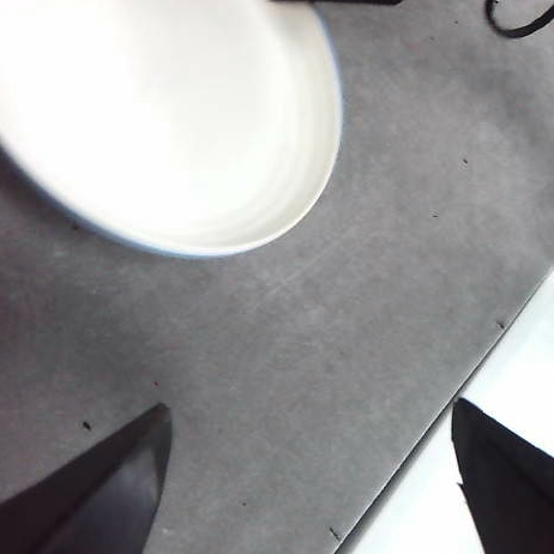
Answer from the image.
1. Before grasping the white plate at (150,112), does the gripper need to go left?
Yes.
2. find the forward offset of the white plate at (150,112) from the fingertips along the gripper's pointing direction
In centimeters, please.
The white plate at (150,112): 24 centimeters.
